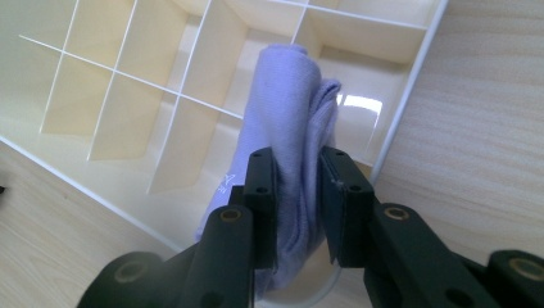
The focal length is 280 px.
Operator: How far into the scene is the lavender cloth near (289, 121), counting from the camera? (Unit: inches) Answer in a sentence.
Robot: It's roughly 3.8 inches from the lens.
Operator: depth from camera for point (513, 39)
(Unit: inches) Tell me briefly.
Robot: Maybe 5.8 inches.
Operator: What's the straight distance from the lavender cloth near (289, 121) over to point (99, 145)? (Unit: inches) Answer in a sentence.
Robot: They're about 6.2 inches apart.
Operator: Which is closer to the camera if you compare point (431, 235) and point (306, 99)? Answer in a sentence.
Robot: It looks like point (431, 235) is nearer.
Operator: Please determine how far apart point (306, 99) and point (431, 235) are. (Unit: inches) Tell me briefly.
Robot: roughly 2.3 inches
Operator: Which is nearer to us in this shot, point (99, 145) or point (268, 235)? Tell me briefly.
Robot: Point (268, 235).
